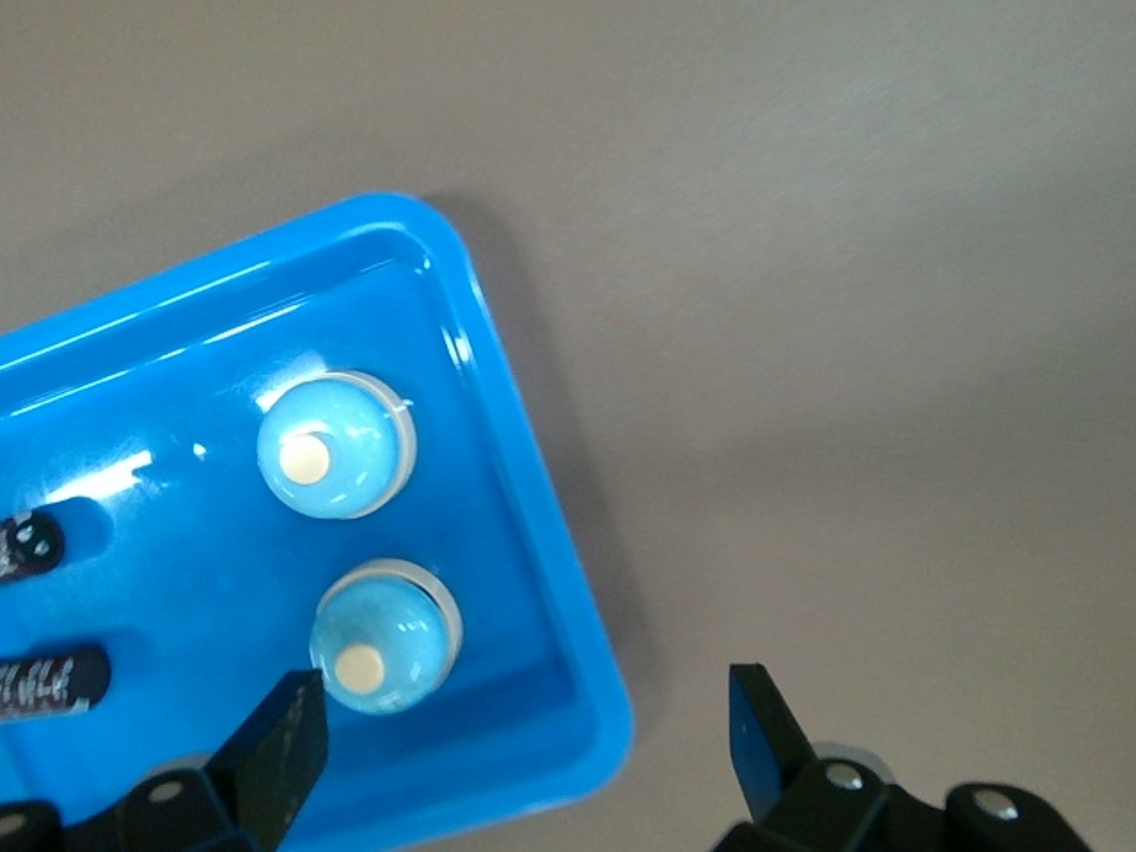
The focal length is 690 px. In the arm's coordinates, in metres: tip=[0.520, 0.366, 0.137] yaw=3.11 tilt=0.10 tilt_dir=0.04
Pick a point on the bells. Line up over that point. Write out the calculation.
Bells: pixel (329, 448)
Spot straight below the gripper: (569, 547)
Gap right in the picture ≈ -0.091 m
Gap up in the picture ≈ 0.041 m
Picture right, in the arm's axes = (cos(yaw), sin(yaw)) = (cos(3.11), sin(3.11)) = (-1.000, 0.032)
Picture up, in the arm's axes = (-sin(yaw), cos(yaw)) = (-0.032, -1.000)
Move = gap right × picture right + gap up × picture up = -0.091 × (-1.000, 0.032) + 0.041 × (-0.032, -1.000) = (0.090, -0.044) m
Target = tip + move = (0.520, 0.366) + (0.090, -0.044) = (0.610, 0.322) m
Distance to move = √(0.090² + (-0.044)²) = 0.100 m
Lined up before the move (within 0.02 m)? 0.100 ≥ 0.02, so no
